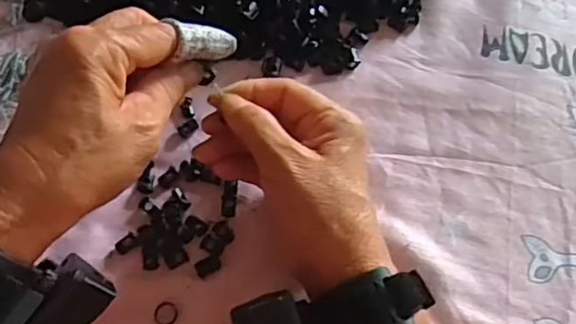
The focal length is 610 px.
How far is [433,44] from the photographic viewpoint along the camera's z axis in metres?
0.443

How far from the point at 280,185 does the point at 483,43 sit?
0.698 feet

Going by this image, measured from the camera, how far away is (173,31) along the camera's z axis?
311mm

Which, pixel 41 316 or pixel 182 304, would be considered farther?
pixel 182 304

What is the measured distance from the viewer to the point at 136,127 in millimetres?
288

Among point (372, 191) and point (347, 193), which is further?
point (372, 191)

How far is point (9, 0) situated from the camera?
1.452 feet

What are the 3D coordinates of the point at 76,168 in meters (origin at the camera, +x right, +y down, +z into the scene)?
(-0.093, 0.003, 0.270)

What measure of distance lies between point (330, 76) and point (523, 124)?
5.36 inches

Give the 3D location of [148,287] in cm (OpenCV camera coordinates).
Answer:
(-8.4, 7.6, 36.7)

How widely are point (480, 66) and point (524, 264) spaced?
0.143 meters

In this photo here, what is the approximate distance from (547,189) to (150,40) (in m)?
0.272

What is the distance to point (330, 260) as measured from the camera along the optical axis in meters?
0.318

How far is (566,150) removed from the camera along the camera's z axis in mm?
413

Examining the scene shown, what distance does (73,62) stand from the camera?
27.6 centimetres

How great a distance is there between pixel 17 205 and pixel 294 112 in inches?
6.17

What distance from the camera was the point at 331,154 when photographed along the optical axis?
329mm

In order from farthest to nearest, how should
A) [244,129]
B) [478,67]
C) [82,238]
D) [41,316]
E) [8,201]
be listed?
[478,67] → [82,238] → [244,129] → [41,316] → [8,201]

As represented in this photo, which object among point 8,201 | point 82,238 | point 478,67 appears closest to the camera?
point 8,201

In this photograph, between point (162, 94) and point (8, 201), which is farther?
point (162, 94)

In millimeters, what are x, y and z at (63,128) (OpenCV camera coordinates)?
(-98, -15, 270)

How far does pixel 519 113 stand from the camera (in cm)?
42.2
